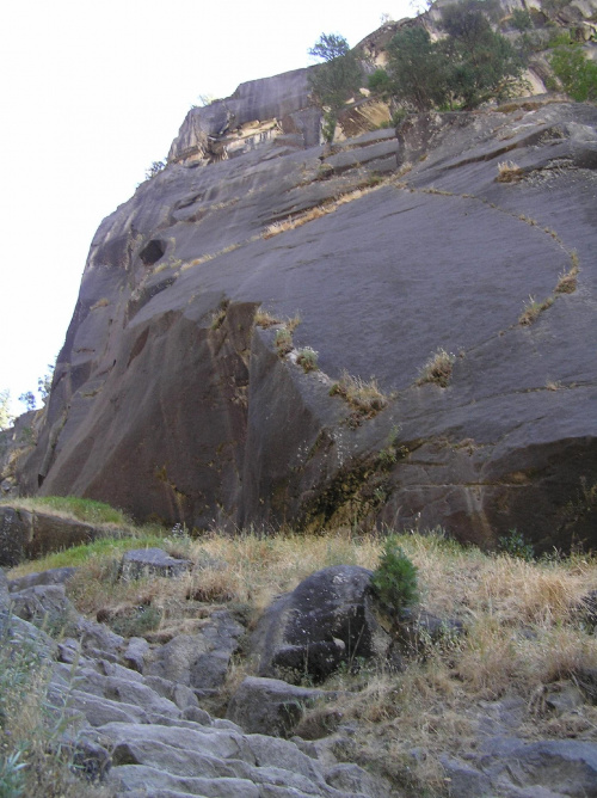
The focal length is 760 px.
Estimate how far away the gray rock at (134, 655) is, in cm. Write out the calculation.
Opposite edges: (141, 637), (130, 668)
Physical size ≈ 26.5 cm
Size in the image = √((141 − 130)² + (668 − 637)²) = 33 px
Depth = focal length × physical size / size in the image = 760 × 26.5 / 33 = 610.3 cm
